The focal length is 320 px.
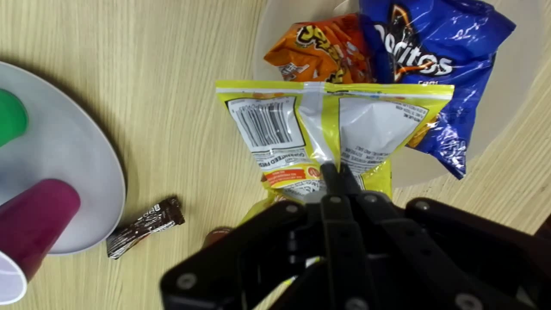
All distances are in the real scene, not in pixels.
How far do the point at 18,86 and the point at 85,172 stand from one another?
11.5cm

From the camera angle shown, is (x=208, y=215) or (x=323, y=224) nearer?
(x=323, y=224)

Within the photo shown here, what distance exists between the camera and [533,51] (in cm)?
24.8

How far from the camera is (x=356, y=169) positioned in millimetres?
163

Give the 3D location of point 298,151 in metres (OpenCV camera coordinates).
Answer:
(0.011, -0.002, 0.165)

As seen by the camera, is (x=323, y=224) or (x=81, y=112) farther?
(x=81, y=112)

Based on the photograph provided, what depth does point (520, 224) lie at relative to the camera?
0.38 m

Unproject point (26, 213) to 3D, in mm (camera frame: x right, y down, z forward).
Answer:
(-262, 61, 329)

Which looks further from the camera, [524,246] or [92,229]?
[92,229]

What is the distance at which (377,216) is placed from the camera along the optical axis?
0.11 metres

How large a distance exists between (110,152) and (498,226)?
0.38m

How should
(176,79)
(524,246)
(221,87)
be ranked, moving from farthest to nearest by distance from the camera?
(176,79) → (221,87) → (524,246)

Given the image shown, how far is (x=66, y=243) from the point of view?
433mm

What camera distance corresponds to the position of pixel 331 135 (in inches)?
6.18

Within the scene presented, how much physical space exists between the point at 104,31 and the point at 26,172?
0.717 feet

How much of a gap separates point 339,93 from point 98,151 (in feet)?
1.08

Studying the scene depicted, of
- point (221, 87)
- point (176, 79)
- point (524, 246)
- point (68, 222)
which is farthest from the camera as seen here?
point (68, 222)

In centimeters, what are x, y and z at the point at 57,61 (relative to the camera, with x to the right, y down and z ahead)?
(-23.3, -9.9, 33.5)

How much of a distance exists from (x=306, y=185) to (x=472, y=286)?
10.6 centimetres

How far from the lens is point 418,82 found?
229 mm

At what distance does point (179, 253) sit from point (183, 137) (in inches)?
6.98

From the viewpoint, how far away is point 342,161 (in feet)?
0.53

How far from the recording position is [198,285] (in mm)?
85
